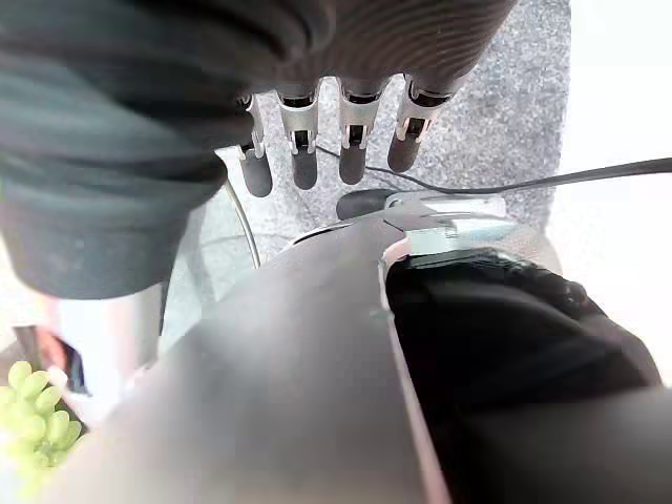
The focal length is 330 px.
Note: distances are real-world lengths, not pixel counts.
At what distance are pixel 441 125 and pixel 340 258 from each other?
1.809 ft

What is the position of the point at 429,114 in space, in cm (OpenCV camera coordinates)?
(4.1, -5.8, 12.4)

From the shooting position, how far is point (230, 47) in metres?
0.043

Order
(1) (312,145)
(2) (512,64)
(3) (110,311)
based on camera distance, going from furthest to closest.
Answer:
(2) (512,64)
(1) (312,145)
(3) (110,311)

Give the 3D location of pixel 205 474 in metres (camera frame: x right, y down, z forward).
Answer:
(-0.021, 0.037, 0.060)

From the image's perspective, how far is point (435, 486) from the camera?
0.053 meters

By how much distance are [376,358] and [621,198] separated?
2.231ft

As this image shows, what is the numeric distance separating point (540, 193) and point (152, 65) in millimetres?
673

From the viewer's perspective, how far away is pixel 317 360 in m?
0.083

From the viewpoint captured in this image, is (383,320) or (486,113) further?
(486,113)

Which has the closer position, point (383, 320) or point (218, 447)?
point (218, 447)

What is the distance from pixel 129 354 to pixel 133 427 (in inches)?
0.96

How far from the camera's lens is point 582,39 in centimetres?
51.2

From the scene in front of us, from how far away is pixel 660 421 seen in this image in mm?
69

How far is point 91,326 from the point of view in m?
0.061

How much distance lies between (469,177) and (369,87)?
1.800 feet

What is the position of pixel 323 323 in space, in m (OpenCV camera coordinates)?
(0.001, 0.016, 0.096)

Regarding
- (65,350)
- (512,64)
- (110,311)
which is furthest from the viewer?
(512,64)

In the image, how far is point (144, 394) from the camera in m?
0.083

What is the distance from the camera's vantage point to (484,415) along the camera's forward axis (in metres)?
0.079

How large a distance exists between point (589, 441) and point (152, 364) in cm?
10.9

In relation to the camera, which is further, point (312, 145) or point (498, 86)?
point (498, 86)

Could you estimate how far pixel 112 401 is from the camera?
0.314 ft
